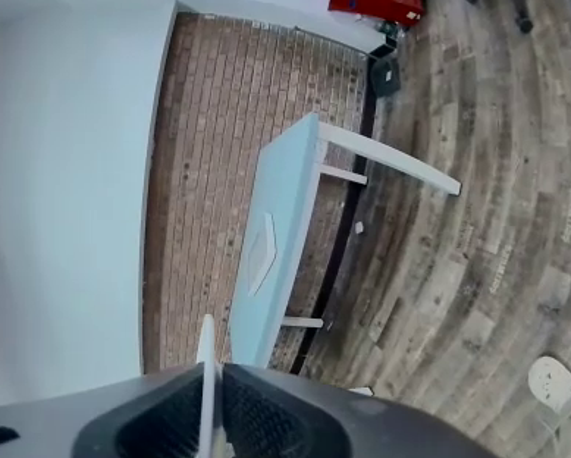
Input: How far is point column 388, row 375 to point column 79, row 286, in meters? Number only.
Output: 2.096
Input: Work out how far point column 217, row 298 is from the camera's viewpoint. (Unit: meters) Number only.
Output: 1.573
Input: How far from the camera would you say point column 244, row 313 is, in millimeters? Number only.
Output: 1126
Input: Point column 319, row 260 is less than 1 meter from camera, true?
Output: No
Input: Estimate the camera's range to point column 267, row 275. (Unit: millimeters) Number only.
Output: 838
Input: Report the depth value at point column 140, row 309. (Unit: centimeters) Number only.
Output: 129.8
